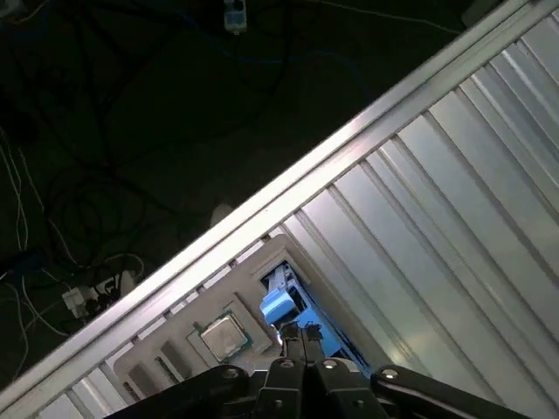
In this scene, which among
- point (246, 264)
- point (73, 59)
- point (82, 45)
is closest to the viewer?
point (246, 264)

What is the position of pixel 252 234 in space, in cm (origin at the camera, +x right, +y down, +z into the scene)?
(-2.5, 2.0, 33.1)

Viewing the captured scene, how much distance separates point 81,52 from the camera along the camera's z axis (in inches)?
40.25

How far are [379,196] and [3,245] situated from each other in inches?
51.34

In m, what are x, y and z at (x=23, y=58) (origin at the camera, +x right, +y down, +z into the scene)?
(-0.841, -0.511, 1.122)

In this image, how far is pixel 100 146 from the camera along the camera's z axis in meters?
1.13

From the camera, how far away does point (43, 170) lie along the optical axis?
113.3 cm

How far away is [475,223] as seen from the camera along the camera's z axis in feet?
1.10

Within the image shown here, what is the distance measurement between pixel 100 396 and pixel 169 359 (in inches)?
3.66

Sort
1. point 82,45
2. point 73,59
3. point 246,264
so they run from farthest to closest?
point 73,59
point 82,45
point 246,264

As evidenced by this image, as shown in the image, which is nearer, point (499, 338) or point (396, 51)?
point (499, 338)

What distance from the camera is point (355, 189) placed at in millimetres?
333

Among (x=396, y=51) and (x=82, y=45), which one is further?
(x=396, y=51)

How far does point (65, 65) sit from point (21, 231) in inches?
22.41

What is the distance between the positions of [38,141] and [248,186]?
2.325 feet

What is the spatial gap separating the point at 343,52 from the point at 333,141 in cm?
97.7

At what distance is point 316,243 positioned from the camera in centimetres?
33.2

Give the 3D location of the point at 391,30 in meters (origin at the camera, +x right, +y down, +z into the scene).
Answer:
(0.385, -0.627, 1.175)

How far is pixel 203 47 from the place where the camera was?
1140 millimetres

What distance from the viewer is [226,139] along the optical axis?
114.5 cm

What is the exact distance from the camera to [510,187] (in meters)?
0.34

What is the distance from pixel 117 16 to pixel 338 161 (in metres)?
1.14

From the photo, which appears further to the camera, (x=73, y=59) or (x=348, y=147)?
(x=73, y=59)
